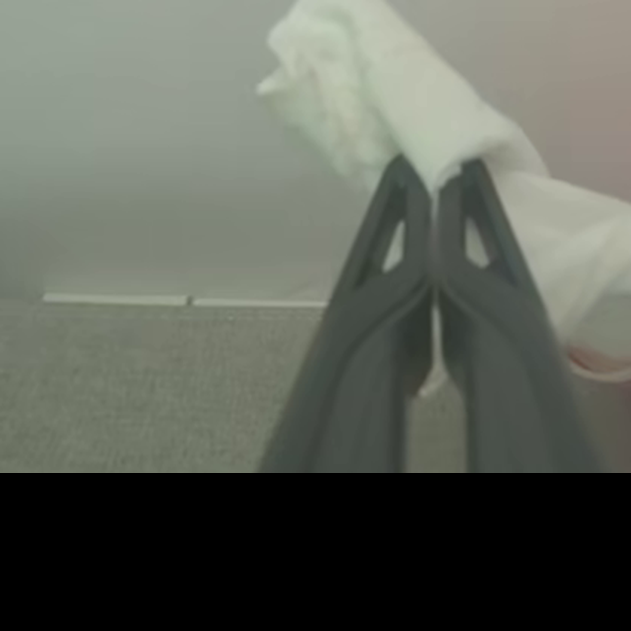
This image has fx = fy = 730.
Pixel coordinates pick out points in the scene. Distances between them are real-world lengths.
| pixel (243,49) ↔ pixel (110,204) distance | 112 mm |
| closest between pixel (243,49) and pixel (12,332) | pixel (12,332) |
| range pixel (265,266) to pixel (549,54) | 190 mm |
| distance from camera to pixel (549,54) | 335 mm |
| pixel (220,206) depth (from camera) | 402 mm |
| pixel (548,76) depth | 342 mm |
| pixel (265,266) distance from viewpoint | 416 mm |
